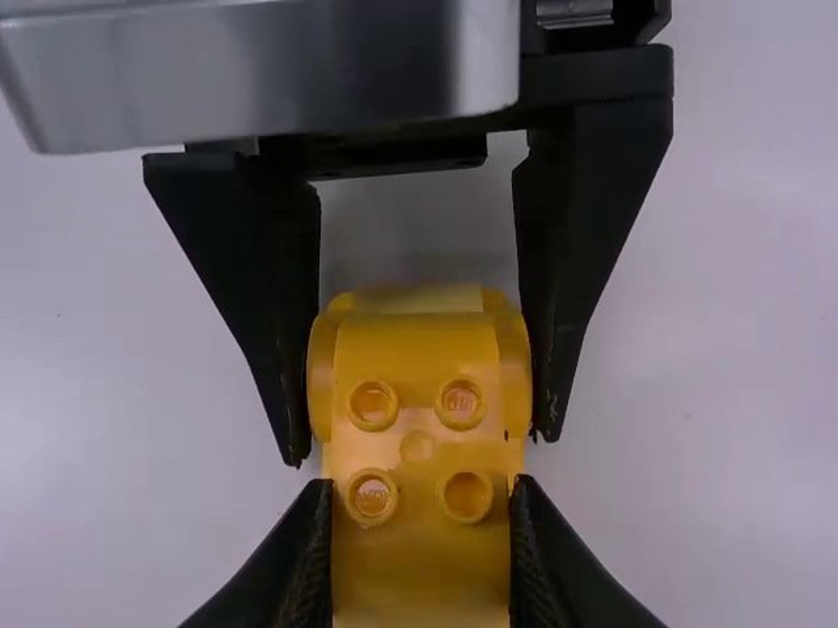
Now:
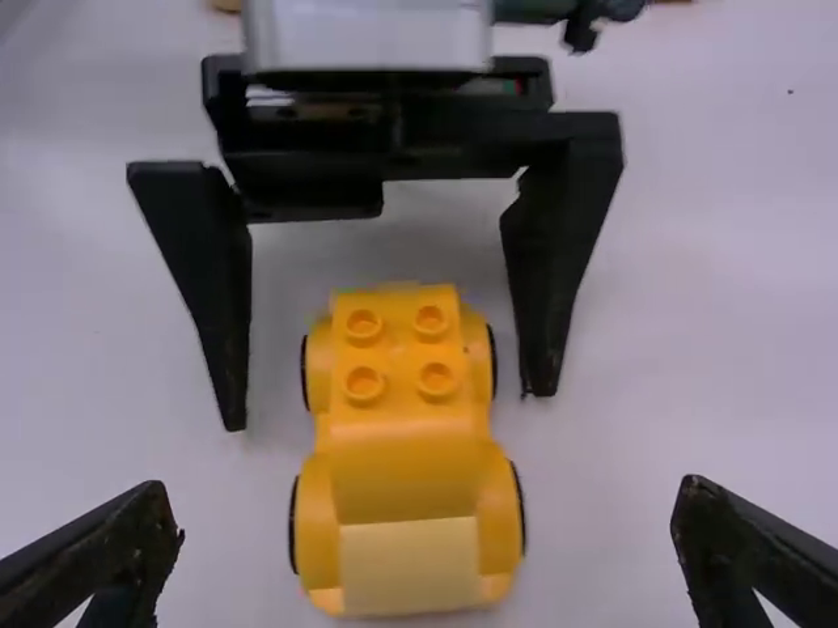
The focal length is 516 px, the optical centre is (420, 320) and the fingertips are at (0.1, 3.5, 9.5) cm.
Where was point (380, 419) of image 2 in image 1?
[394, 545]
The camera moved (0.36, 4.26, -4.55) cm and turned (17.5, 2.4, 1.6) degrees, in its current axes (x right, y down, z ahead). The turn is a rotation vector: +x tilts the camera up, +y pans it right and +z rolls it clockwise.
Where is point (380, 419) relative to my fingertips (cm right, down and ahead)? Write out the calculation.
Match in image 1: (394, 545)
Lens distortion: small
Corrected for the turn = (394, 545) rotated by (-17.5, -2.4, -1.6) degrees = (374, 772)
Shift in y = 772 - 419 = 353 px
Pixels from centre = 772 - 320 = 452 px
Depth = (focal length * move down - pixels from centre * move ahead) / shift = (516 * 4.26 - 452 * (-4.55)) / 353 = (2198.16 - (-2056.6)) / 353 = 4254.76 / 353 = 12.1 cm
Right of the camera = (x - centre x) * depth / focal length = (380 - 420) * 12.1 / 516 = -0.9 cm
Down from the camera = (y - centre y) * depth / focal length = (419 - 320) * 12.1 / 516 = 2.3 cm
Offset = (right, down, depth) - fingertips = (-0.9, 2.3, 12.1) - (0.1, 3.5, 9.5) = (-1.0, -1.2, 2.6) cm
Is that point where the fingertips would close? no
